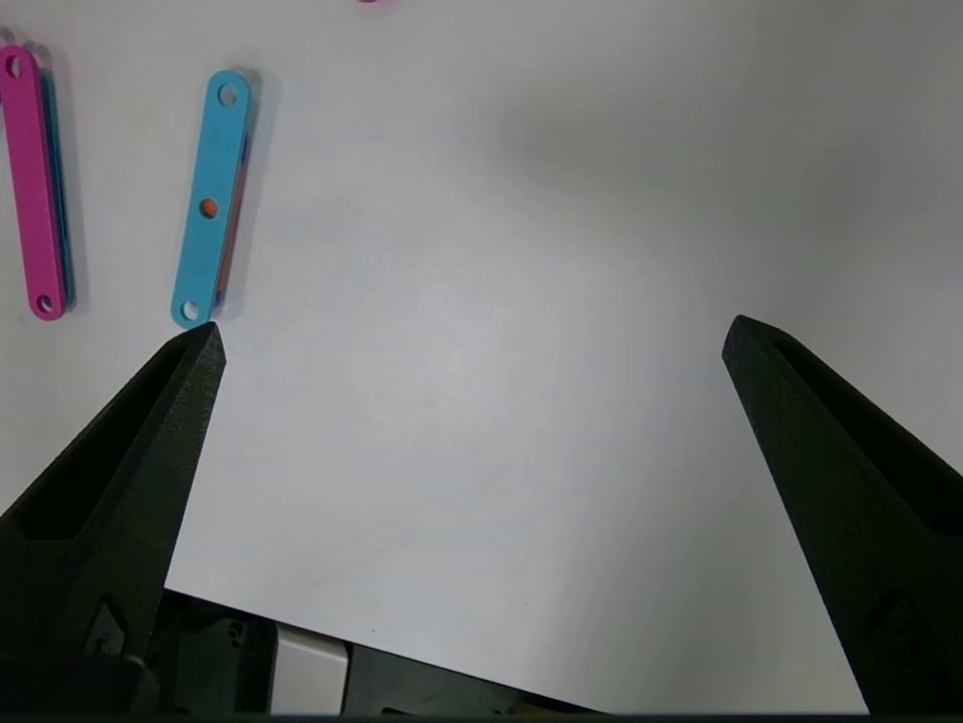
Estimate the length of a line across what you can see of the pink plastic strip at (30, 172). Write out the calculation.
Real size ≈ 12.9 cm
Opposite edges: (14, 46), (50, 318)
Size in pixels = √((50 - 14)² + (318 - 46)²) = 274 px
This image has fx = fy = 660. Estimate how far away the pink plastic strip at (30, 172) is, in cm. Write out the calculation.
Distance = focal length · real size / size in pixels = 660 · 12.9 / 274 = 31.1 cm
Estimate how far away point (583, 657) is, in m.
0.336
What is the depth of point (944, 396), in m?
0.269
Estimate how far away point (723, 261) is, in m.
0.273
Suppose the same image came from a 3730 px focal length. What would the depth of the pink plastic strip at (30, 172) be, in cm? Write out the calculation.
Distance = focal length · real size / size in pixels = 3730 · 12.9 / 274 = 175.6 cm
